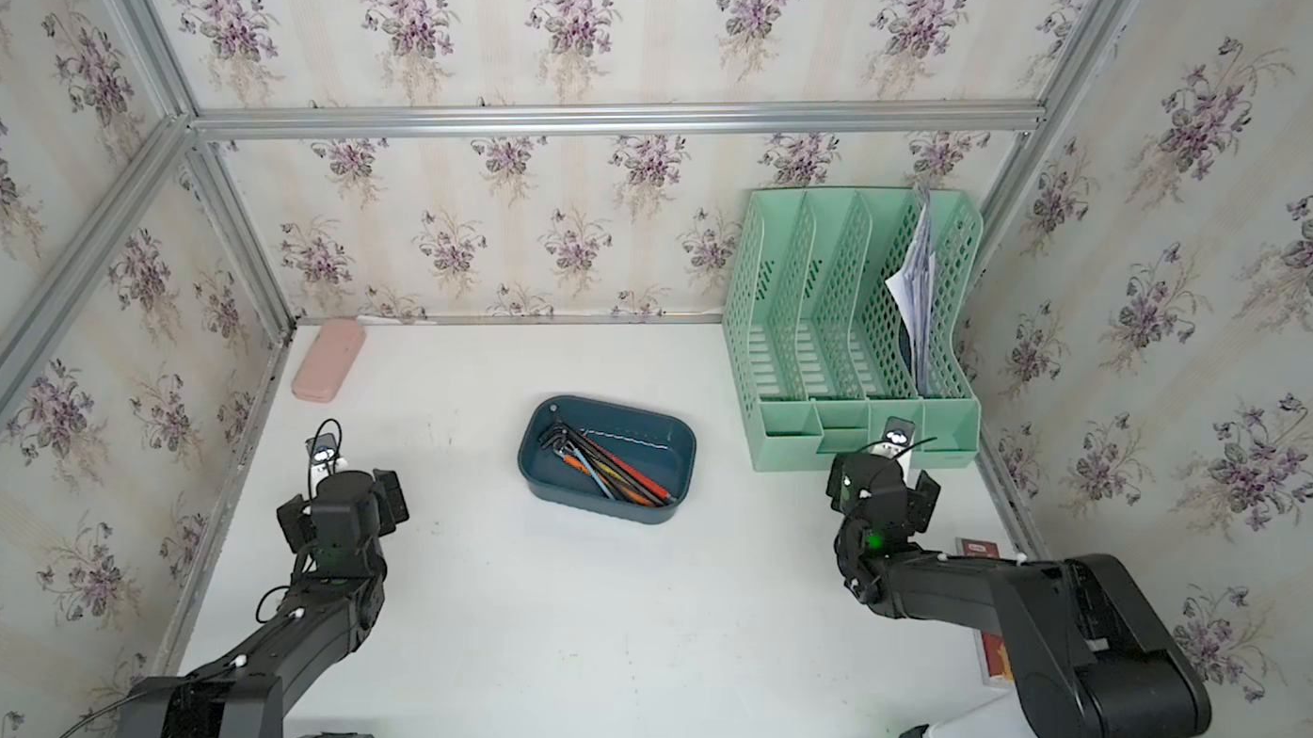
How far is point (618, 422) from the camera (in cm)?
105.7
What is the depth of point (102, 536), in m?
0.82
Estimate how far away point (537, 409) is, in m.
1.02
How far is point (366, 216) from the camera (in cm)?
110.8
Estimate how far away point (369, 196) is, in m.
1.08
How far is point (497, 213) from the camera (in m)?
1.11
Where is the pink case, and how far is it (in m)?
(336, 345), 1.157 m
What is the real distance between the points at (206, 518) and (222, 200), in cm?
47.9
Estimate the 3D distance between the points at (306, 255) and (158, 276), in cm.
26.4
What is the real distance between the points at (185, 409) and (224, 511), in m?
0.17
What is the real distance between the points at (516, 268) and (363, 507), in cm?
60.3
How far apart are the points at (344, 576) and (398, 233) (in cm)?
63.3
